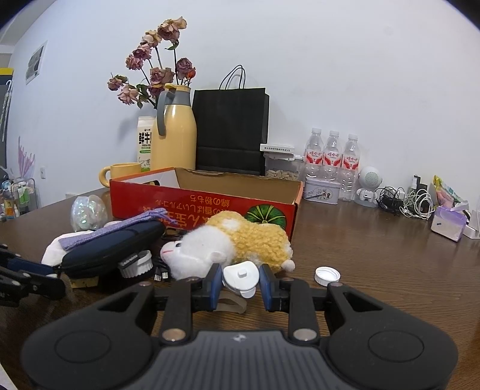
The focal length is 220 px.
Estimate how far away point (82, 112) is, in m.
0.928
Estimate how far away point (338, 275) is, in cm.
23.5
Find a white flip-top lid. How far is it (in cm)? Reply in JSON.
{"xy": [240, 278], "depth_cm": 13.2}
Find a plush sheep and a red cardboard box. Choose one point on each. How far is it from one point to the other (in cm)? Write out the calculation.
Plush sheep: pixel (229, 238), depth ≈ 22.4 cm
Red cardboard box: pixel (190, 195), depth ≈ 31.0 cm
Offset in the image plane ≈ 7.8 cm
Depth offset = 31.0 - 22.4 = 8.6 cm
Straight-line distance = sqrt(offset in the image plane^2 + depth offset^2) = sqrt(7.8^2 + 8.6^2) = 11.6 cm
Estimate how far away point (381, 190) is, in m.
0.650
